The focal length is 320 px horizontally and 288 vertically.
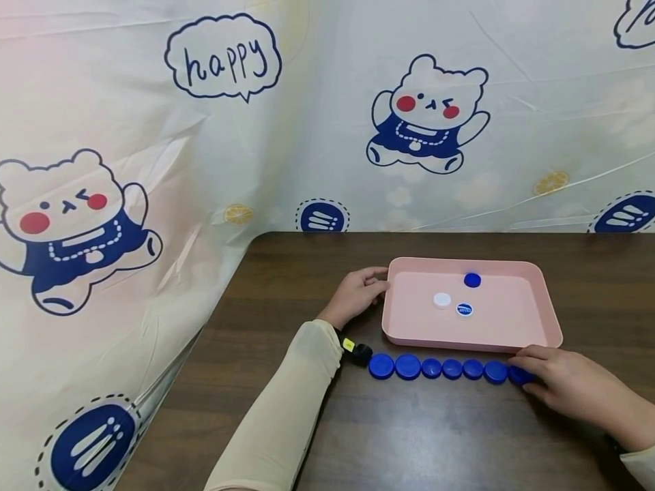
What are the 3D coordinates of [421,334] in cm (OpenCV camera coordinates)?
(15.1, 15.9, 50.1)

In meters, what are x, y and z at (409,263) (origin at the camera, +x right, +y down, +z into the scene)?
(0.164, 0.039, 0.623)

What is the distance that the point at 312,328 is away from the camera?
1.573 feet

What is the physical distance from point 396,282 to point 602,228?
46.5cm

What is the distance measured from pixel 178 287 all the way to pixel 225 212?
17.8 centimetres

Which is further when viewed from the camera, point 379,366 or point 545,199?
point 545,199

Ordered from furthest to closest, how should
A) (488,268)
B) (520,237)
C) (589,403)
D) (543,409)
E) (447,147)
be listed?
1. (520,237)
2. (488,268)
3. (447,147)
4. (543,409)
5. (589,403)

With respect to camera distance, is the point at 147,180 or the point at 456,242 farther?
the point at 456,242

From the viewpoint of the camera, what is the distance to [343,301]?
51.7cm

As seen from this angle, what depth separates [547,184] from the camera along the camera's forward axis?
54.1 cm

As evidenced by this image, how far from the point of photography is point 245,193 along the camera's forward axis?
2.107 feet

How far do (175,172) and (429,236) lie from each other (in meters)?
0.51

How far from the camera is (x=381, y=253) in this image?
2.226ft

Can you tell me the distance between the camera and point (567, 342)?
1.518 ft

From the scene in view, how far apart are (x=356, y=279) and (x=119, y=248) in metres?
0.35

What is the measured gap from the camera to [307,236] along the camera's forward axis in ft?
2.58

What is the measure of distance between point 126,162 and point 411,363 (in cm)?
53.3

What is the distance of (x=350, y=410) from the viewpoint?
45.5 cm

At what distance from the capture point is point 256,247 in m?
0.79

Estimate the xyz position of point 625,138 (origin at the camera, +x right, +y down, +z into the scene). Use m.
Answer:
(0.487, -0.195, 0.462)

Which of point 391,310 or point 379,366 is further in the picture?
point 391,310

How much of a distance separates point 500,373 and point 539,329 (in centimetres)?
12.0

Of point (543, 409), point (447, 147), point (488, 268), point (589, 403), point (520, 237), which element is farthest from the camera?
point (520, 237)
